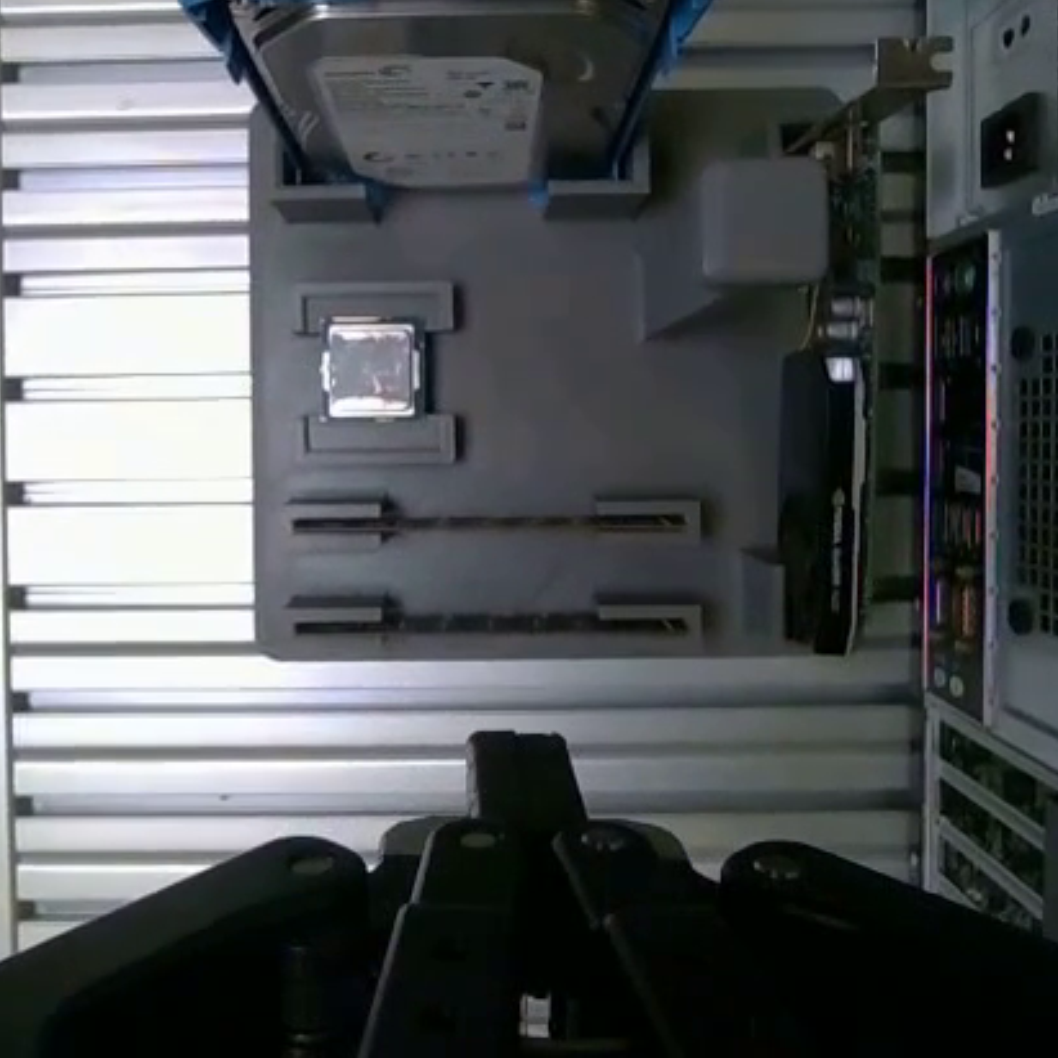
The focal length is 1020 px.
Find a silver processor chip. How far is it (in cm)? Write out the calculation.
Pixel: (374, 356)
Edges: (320, 369), (420, 369)
Apparent span = 420 − 320 = 100 px
Actual span ≈ 3.5 cm
Distance from the camera = focal length × actual span / apparent span = 1020 × 3.5 / 100 = 35.7 cm
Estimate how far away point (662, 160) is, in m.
0.368
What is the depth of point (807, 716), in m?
0.375
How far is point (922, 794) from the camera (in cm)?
37.4
